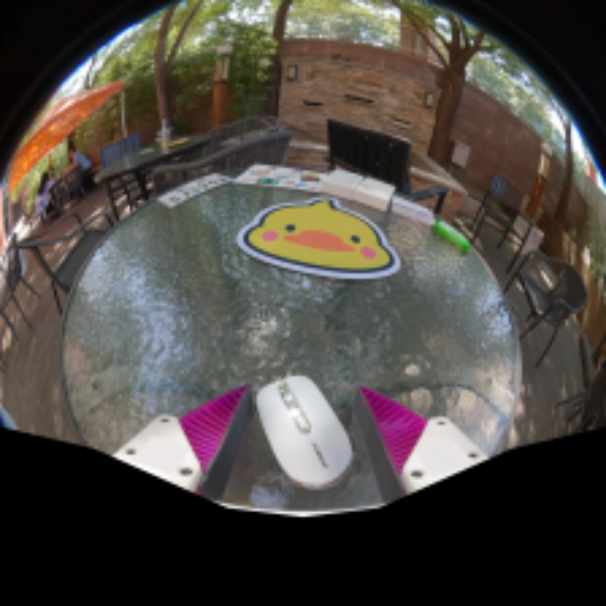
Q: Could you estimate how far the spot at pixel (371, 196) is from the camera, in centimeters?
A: Around 45.0 cm.
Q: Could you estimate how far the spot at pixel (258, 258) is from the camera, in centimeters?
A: Around 31.2 cm.
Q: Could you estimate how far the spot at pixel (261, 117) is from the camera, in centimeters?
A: Around 176.7 cm.
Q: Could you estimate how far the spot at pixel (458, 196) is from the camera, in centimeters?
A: Around 189.5 cm.
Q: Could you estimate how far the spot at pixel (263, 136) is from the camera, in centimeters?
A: Around 67.1 cm.
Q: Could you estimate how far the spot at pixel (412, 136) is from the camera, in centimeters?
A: Around 285.4 cm.
